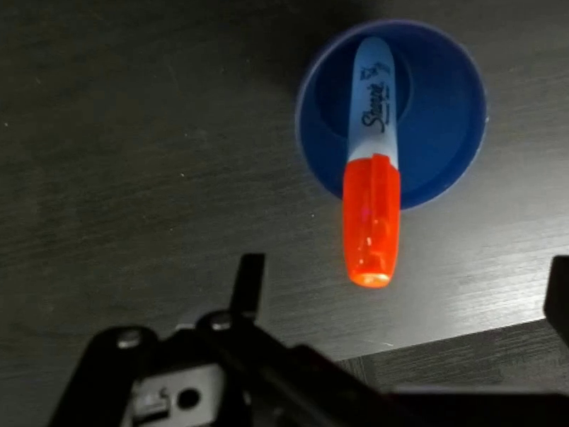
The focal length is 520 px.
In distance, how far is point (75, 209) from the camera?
0.978 ft

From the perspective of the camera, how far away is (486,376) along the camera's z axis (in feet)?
4.225

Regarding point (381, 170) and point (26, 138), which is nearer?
point (381, 170)

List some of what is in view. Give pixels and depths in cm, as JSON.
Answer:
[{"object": "blue cup", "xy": [439, 133], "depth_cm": 23.4}, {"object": "floor", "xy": [478, 360], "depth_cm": 126.6}, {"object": "black table", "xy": [89, 175], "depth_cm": 29.1}]

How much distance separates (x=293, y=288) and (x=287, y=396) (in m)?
0.233

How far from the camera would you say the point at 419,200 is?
21.1 cm

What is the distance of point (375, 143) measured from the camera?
20.8cm

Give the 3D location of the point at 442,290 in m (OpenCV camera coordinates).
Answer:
(0.100, 0.049, 0.321)

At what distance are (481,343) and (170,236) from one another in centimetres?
113.0

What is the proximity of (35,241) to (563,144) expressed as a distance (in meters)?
0.306

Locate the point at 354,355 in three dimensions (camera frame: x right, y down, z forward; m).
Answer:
(0.046, 0.093, 0.337)

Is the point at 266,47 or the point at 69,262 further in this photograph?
the point at 69,262

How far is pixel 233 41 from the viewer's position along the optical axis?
0.266m

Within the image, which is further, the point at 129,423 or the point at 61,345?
the point at 61,345

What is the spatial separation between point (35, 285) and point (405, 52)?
247 millimetres

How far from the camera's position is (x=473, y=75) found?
7.58 inches

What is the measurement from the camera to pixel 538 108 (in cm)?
28.0

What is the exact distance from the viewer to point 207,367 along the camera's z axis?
11.1cm
